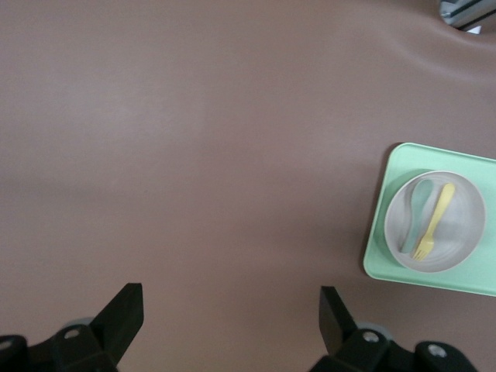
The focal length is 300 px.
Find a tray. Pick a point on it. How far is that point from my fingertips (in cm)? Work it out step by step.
Where the fingertips would meet: pixel (231, 302), depth ≈ 16.4 cm
Tray: pixel (412, 159), depth ≈ 55.6 cm
Forward = object depth − fingertip depth = 55.6 − 16.4 = 39.2 cm
Right of the fingertips ≈ 31.3 cm
Down from the fingertips ≈ -11.8 cm
Total distance = √(forward² + right² + down²) = √(39.2² + 31.3² + (-11.8)²) = 51.5 cm
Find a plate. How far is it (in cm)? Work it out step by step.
Position in the image: (459, 232)
Edges: (435, 171), (435, 272)
Apparent span = 272 − 171 = 101 px
Physical span ≈ 19.6 cm
Depth = focal length × physical span / apparent span = 300 × 19.6 / 101 = 58.2 cm
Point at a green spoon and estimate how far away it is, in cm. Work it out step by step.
Position in the image: (422, 190)
Edges: (403, 252), (425, 179)
Apparent span = √((425 − 403)² + (252 − 179)²) = 76 px
Physical span ≈ 14.4 cm
Depth = focal length × physical span / apparent span = 300 × 14.4 / 76 = 56.8 cm
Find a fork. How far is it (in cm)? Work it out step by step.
Position in the image: (426, 244)
Edges: (418, 260), (452, 183)
Apparent span = √((452 − 418)² + (260 − 183)²) = 84 px
Physical span ≈ 15.8 cm
Depth = focal length × physical span / apparent span = 300 × 15.8 / 84 = 56.4 cm
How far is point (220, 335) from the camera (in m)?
0.58
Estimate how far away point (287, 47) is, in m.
0.52
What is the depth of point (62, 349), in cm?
9.6
